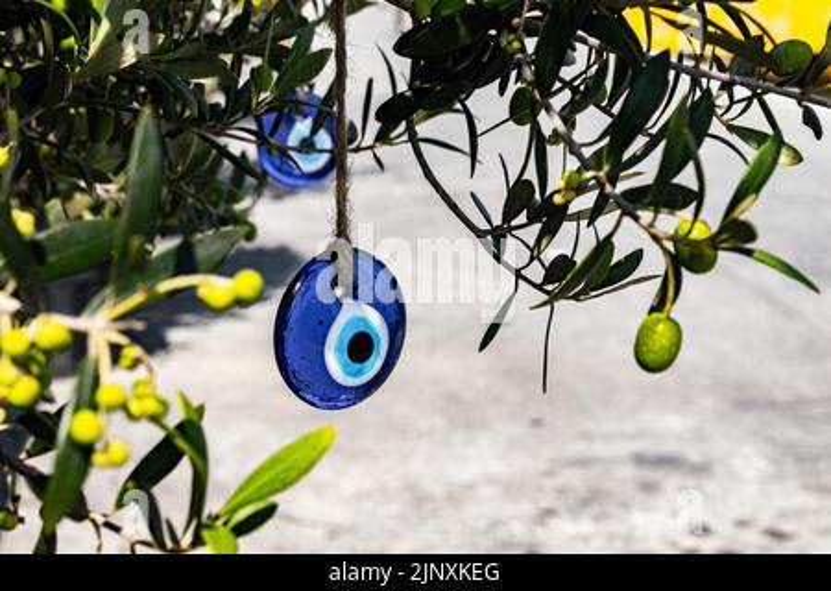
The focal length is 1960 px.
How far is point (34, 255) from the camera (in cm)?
63.3
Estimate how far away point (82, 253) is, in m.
0.63
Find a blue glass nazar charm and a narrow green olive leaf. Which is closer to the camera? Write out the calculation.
Blue glass nazar charm: at (338, 329), depth: about 92.4 cm
Narrow green olive leaf: at (141, 198), depth: about 60.6 cm
Compare the depths: 60.6 < 92.4
Closer: narrow green olive leaf
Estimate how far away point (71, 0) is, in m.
0.91
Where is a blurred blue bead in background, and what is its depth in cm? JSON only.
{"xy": [296, 143], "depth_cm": 131.2}
